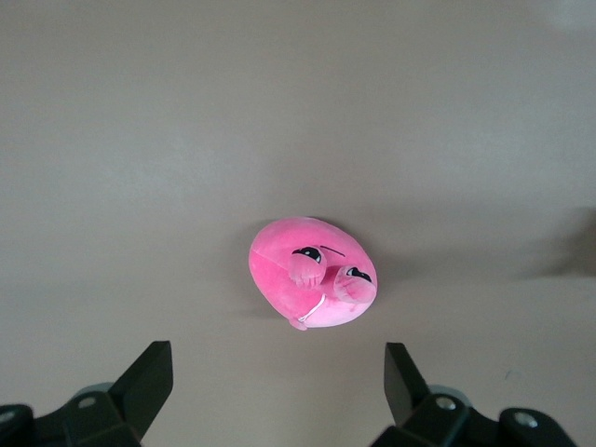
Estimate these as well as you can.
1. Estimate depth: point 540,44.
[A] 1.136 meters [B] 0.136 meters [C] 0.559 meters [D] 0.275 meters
C
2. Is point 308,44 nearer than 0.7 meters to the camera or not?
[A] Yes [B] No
A
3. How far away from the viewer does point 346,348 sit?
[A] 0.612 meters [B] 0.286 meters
A
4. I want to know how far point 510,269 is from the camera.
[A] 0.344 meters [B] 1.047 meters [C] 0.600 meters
C
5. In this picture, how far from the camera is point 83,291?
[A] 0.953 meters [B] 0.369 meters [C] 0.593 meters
C
